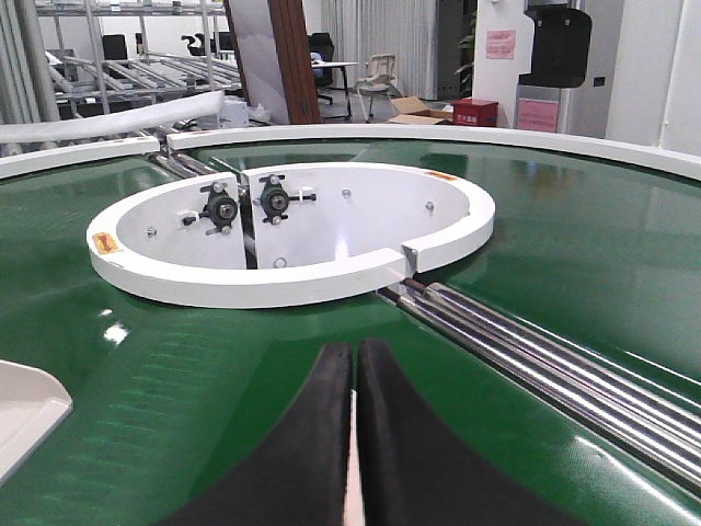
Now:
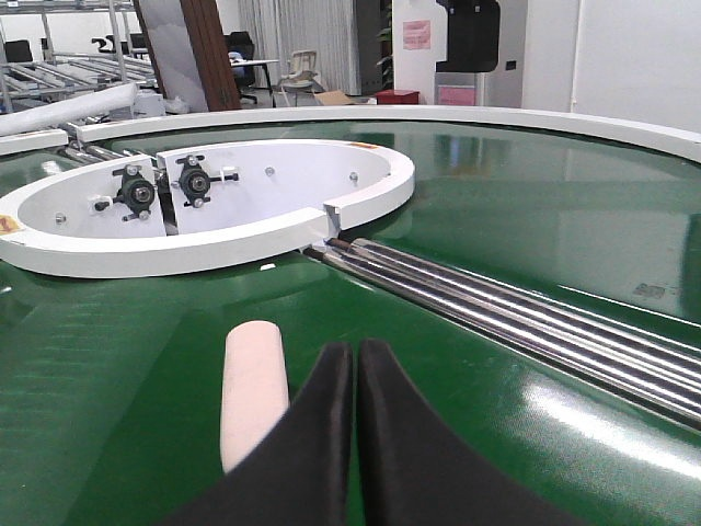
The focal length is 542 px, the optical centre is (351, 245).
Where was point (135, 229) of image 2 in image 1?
[217, 242]
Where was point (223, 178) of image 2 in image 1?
[302, 197]
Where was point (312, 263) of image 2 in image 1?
[387, 306]
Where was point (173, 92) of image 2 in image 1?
[257, 100]
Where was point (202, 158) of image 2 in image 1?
[283, 177]
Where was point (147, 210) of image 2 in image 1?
[229, 226]
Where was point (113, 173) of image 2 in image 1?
[200, 190]
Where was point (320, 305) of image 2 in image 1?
[395, 357]
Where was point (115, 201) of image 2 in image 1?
[201, 216]
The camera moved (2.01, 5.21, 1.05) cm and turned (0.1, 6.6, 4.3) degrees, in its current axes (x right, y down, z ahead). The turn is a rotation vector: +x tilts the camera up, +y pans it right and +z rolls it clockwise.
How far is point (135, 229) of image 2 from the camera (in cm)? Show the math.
Match in image 1: (217, 242)
Lens distortion: small
Without the rotation = (217, 242) rotated by (-0.1, -6.6, -4.3) degrees = (149, 256)
Parallax in y = 256 - 229 = 27 px
Pixels from centre = 256 - 245 = 11 px
Depth = (focal length * move down - pixels from centre * move ahead) / parallax = (542 * 5.21 - 11 * 1.05) / 27 = (2823.82 - 11.55) / 27 = 2812.27 / 27 = 104.2 cm
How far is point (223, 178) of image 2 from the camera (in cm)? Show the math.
Match in image 1: (302, 197)
Lens distortion: small
Without the rotation = (302, 197) rotated by (-0.1, -6.6, -4.3) degrees = (235, 203)
Parallax in y = 203 - 178 = 25 px
Pixels from centre = 203 - 245 = -42 px
Depth = (focal length * move down - pixels from centre * move ahead) / parallax = (542 * 5.21 - (-42) * 1.05) / 25 = (2823.82 - (-44.1)) / 25 = 2867.92 / 25 = 114.7 cm
